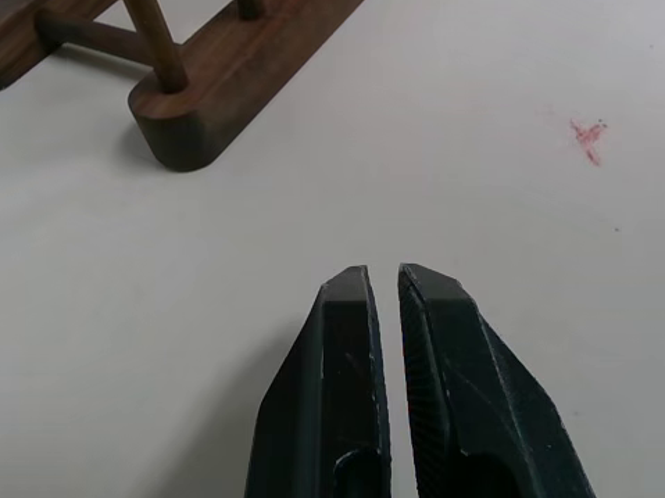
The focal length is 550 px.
the point at (382, 224) z distance from camera	14.0 centimetres.
the point at (204, 350) z distance from camera	12.4 centimetres.
the point at (15, 100) z distance from camera	19.2 centimetres.
the point at (179, 393) z distance from camera	11.9 centimetres.
the point at (125, 411) z distance from camera	11.8 centimetres.
